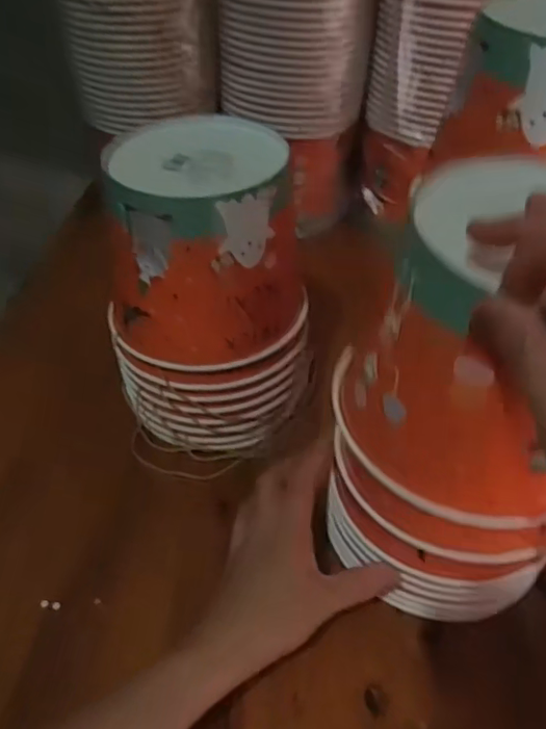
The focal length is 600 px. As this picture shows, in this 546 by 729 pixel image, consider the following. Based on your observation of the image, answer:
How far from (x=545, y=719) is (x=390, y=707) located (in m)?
0.095

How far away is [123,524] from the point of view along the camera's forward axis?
17.91 inches

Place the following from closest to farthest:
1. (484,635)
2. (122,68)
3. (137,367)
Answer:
(484,635)
(137,367)
(122,68)

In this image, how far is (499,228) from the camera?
0.829ft

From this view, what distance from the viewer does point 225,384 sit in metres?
0.481

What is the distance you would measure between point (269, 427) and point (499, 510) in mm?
232

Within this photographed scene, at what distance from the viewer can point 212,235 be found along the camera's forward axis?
400mm

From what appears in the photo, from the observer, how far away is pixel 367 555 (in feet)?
1.355

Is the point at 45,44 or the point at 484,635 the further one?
the point at 45,44

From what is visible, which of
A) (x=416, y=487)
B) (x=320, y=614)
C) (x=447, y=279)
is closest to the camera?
(x=447, y=279)

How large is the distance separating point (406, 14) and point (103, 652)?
60.8 cm

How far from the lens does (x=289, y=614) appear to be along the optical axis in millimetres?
363

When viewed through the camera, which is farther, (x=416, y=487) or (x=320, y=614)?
(x=320, y=614)

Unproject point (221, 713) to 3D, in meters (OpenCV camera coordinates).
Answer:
(-0.032, 0.218, 0.369)

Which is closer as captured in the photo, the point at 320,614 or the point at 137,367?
the point at 320,614

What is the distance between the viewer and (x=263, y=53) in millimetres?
648

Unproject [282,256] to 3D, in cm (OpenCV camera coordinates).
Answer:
(0.7, -8.0, 44.8)

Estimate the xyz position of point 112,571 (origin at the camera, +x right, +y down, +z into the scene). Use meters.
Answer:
(-0.117, 0.151, 0.433)

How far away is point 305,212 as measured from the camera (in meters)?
0.742

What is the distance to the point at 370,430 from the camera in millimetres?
343

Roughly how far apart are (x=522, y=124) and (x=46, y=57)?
2.503 ft

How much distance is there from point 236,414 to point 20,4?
27.67 inches

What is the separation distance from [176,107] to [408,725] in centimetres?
60.1
